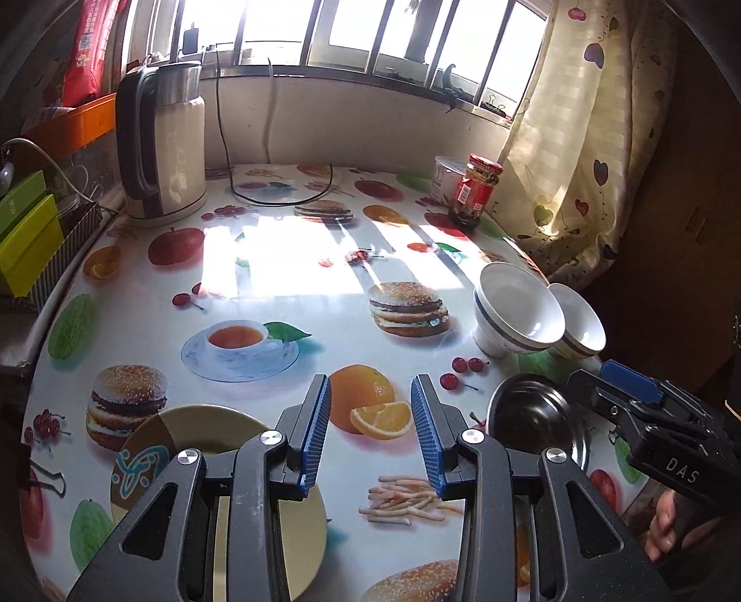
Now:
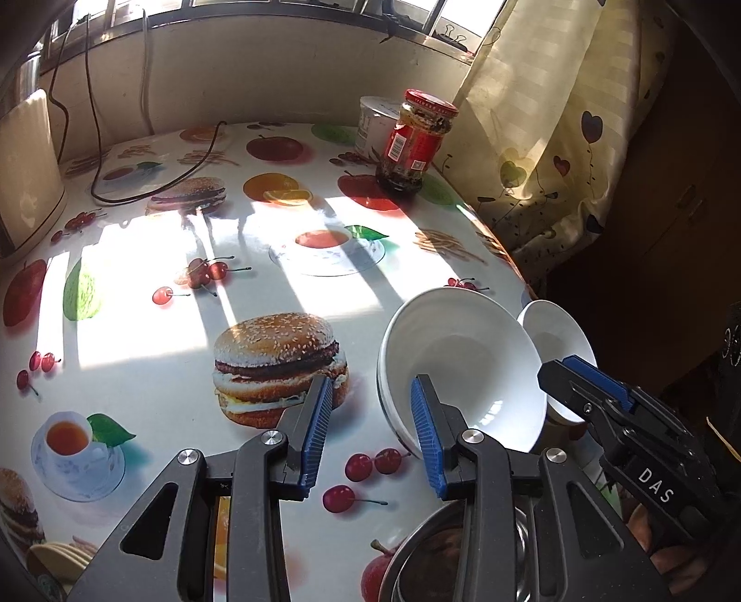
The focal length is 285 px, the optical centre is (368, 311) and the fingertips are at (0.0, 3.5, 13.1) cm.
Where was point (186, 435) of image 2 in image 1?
[352, 337]
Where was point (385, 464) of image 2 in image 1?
[474, 366]
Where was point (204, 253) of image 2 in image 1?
[350, 245]
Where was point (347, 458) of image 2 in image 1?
[452, 358]
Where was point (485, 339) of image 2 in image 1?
[528, 293]
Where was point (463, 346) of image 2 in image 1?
[515, 292]
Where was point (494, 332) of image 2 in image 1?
[533, 292]
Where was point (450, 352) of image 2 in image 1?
[508, 294]
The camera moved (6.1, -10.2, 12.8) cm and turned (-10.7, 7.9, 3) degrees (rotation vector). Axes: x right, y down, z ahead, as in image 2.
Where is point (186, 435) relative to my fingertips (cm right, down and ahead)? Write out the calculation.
Same point in image 1: (352, 337)
Lens distortion: too large to triangulate
Depth by eye ≈ 13.9 cm
Right of the camera ≈ -11.3 cm
Down from the camera ≈ 7.7 cm
Offset = (right, down, depth) - fingertips = (-11.3, 7.7, 13.9) - (0.0, 3.5, 13.1) = (-11.3, 4.2, 0.8) cm
Between the fingers? no
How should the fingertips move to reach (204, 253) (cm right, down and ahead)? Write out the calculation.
Same point in image 1: (350, 245)
Lens distortion: too large to triangulate
Depth by eye ≈ 21.3 cm
Right of the camera ≈ -14.1 cm
Down from the camera ≈ -4.9 cm
Offset = (right, down, depth) - fingertips = (-14.1, -4.9, 21.3) - (0.0, 3.5, 13.1) = (-14.1, -8.4, 8.2) cm
Between the fingers? no
